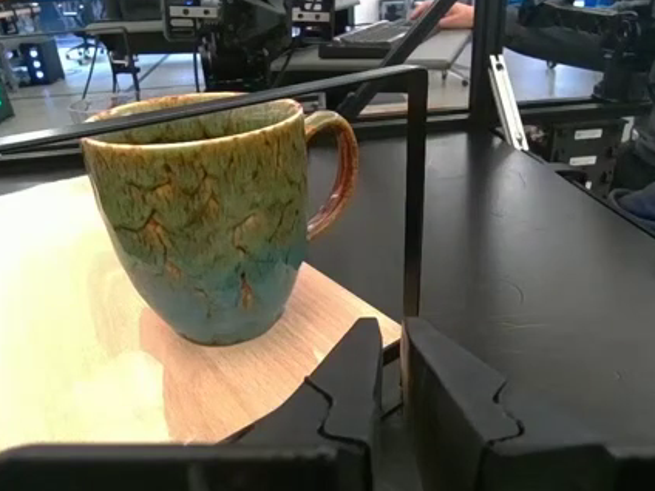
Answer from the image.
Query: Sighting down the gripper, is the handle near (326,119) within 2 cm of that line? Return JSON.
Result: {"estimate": false}
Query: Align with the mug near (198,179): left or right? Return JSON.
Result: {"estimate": "left"}
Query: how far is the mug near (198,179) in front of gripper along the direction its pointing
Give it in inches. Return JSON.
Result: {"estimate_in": 4}
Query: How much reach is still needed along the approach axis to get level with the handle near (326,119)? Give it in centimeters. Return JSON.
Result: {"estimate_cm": 19}
